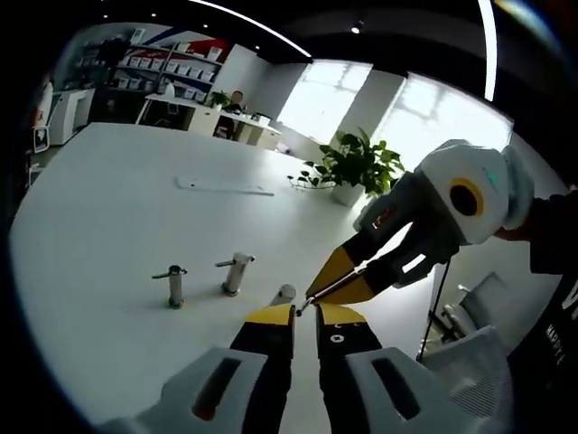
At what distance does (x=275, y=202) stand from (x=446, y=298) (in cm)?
245.7

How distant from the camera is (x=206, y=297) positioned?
0.21 meters

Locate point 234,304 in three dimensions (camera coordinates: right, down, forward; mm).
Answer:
(-87, 110, 221)

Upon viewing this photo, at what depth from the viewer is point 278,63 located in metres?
4.01

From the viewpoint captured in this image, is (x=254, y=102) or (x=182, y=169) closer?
(x=182, y=169)

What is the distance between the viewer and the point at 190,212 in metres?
0.33

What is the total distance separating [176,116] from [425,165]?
4.44 m

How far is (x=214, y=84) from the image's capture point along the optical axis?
11.738 ft

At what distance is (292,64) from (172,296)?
536.1 centimetres

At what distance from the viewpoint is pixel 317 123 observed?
3249 millimetres

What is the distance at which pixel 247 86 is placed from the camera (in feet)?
13.62

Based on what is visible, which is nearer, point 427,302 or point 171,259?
point 171,259

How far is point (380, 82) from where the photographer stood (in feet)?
7.33

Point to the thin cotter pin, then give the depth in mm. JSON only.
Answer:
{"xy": [329, 287], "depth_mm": 138}

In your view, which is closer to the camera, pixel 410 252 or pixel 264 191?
pixel 410 252

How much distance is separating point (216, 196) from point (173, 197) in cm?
10.7

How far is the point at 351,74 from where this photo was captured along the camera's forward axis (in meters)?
2.71

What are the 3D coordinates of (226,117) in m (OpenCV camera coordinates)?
(-1.489, -2.024, 3.213)
